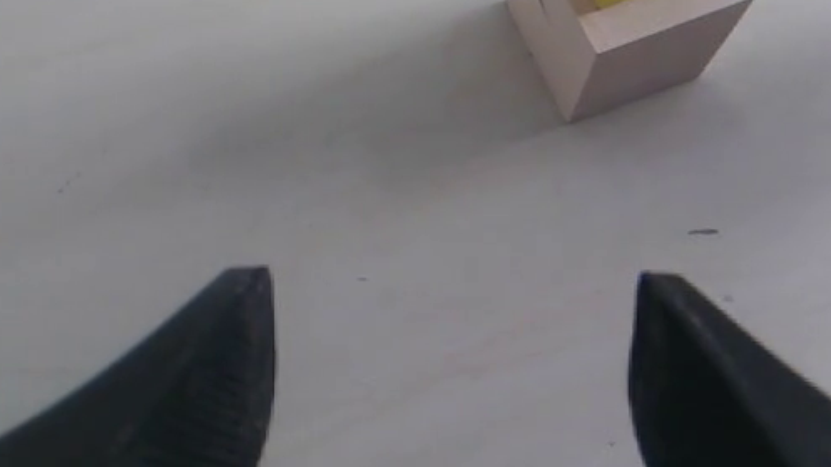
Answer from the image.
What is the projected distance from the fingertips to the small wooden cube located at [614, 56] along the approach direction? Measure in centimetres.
roughly 24.0 centimetres
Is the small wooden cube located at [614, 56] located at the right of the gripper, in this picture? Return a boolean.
true
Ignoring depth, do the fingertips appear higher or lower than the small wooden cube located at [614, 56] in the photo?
lower
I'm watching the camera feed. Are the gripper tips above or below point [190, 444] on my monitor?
above
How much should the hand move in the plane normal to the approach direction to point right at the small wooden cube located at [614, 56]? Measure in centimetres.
right by 6.8 centimetres, then down by 3.0 centimetres
